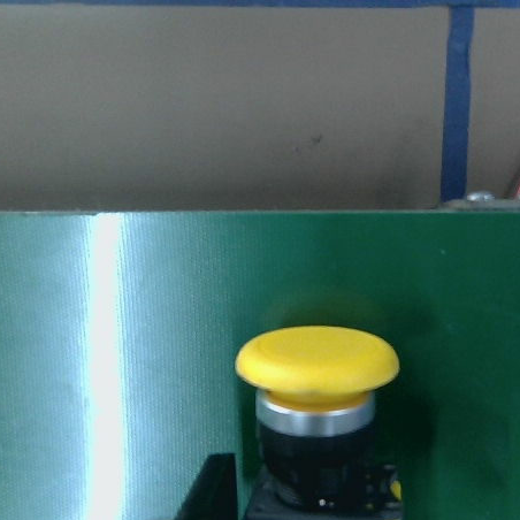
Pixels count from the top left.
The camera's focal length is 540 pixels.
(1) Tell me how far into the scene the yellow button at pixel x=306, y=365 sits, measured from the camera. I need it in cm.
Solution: Approximately 12.6 cm.
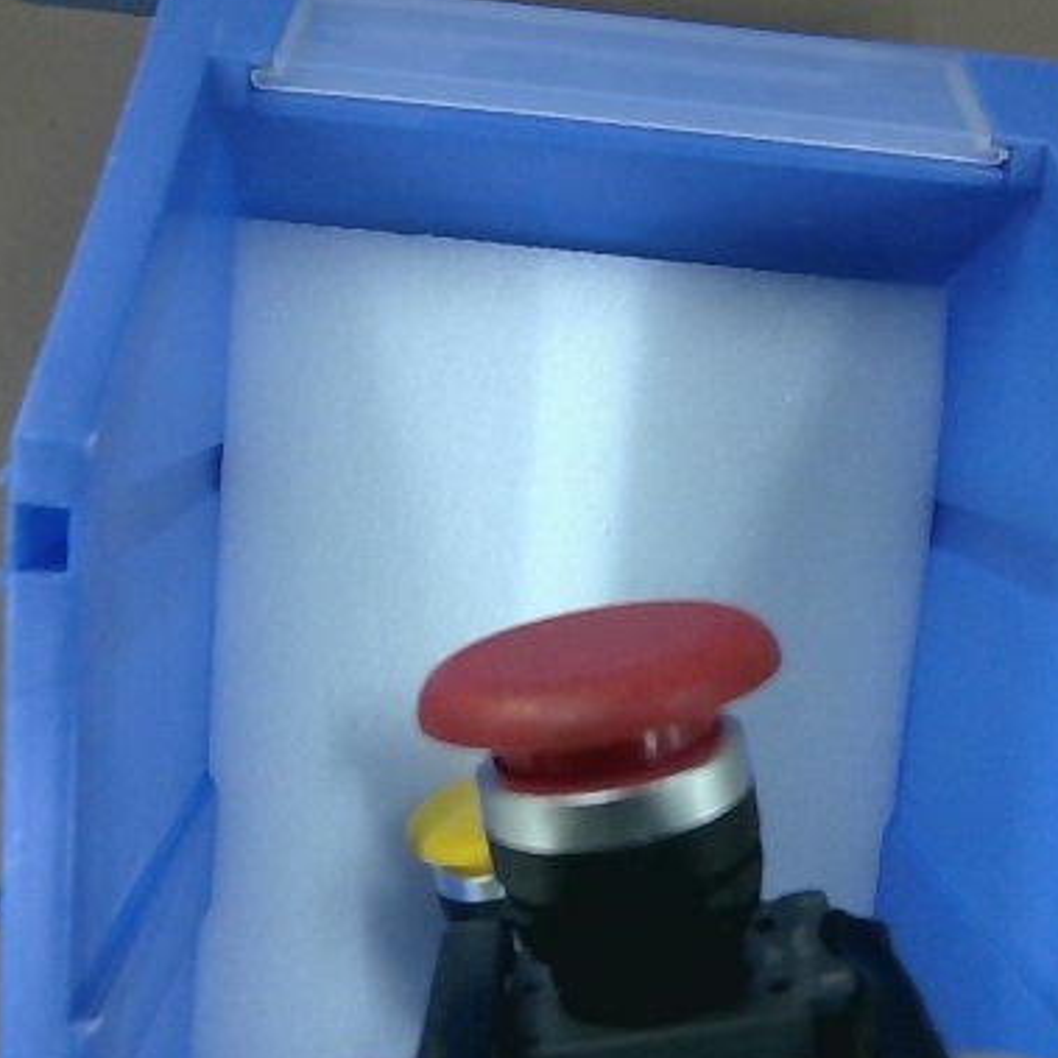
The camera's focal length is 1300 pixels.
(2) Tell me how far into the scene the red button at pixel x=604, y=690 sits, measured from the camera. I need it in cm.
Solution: Approximately 14.0 cm.
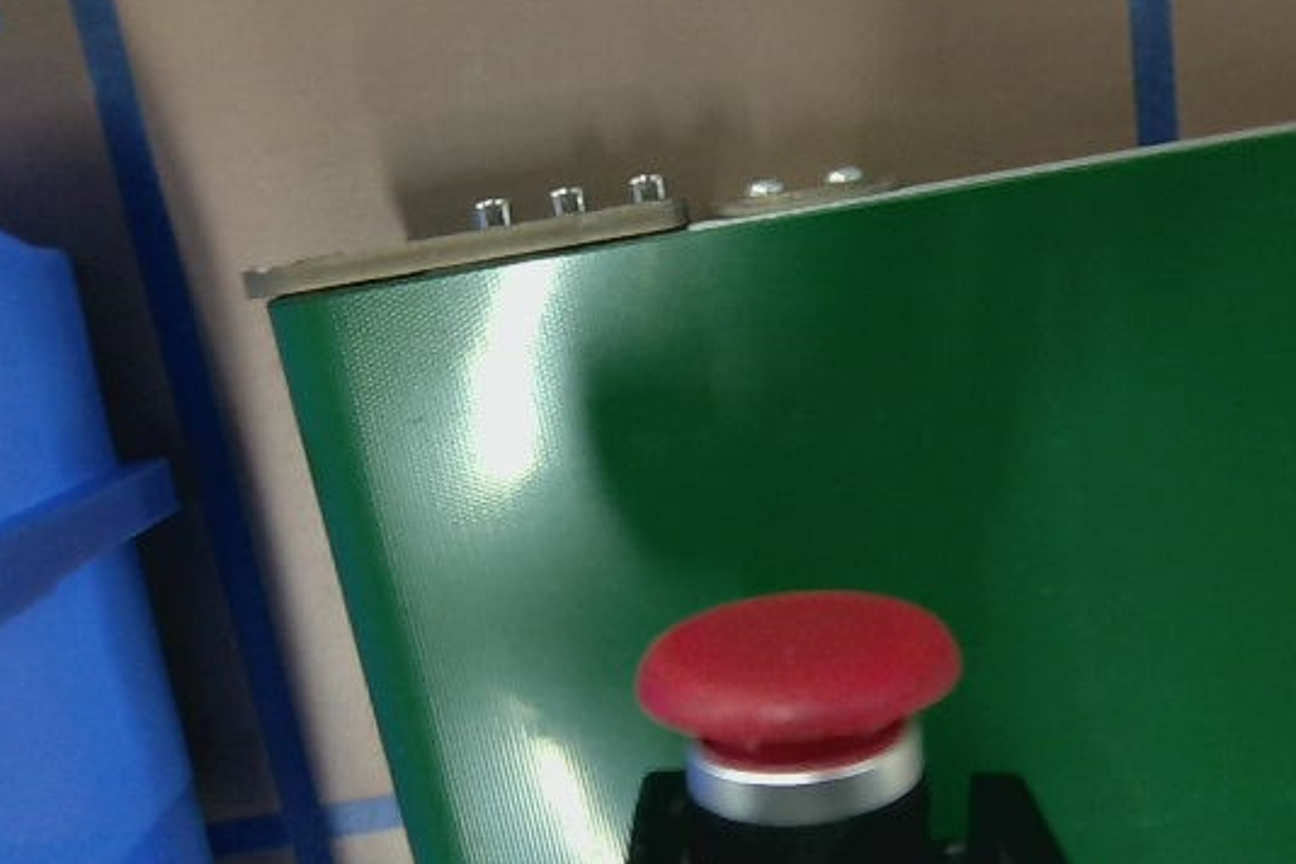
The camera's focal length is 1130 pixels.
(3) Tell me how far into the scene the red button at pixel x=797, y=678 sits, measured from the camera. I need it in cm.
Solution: Approximately 14.0 cm.
